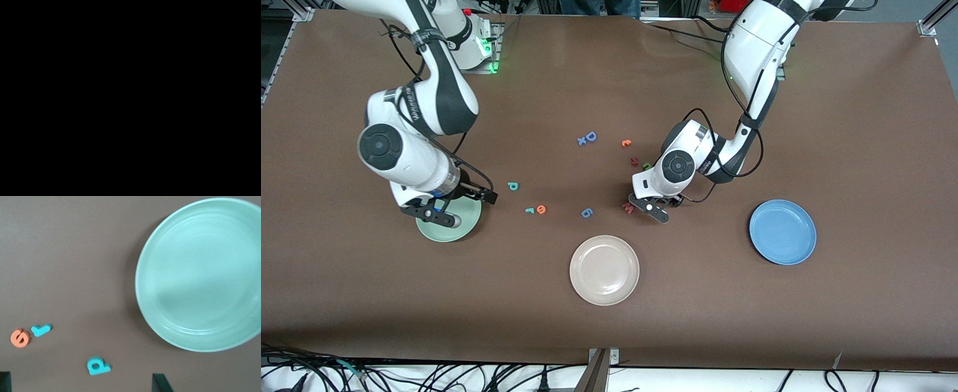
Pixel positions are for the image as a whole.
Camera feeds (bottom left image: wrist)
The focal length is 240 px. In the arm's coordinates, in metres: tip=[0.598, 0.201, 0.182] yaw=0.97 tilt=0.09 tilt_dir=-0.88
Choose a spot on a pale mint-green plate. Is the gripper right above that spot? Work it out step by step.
Pale mint-green plate: pixel (213, 275)
Where the gripper would land: (93, 308)
Gap right in the image ~ 0.161 m
Gap up in the image ~ 0.048 m
Image right, in the arm's axes = (cos(yaw), sin(yaw)) = (cos(0.97), sin(0.97)) = (0.565, 0.825)
Image up, in the arm's axes = (-sin(yaw), cos(yaw)) = (-0.825, 0.565)
Move = gap right * image right + gap up * image up = 0.161 * (0.565, 0.825) + 0.048 * (-0.825, 0.565) = (0.051, 0.160) m
Goal = tip + move = (0.598, 0.201) + (0.051, 0.160) = (0.649, 0.361) m
Length of the move = sqrt(0.051**2 + 0.160**2) = 0.168 m
Lined up (within 0.02 m)? 0.168 >= 0.02, so no
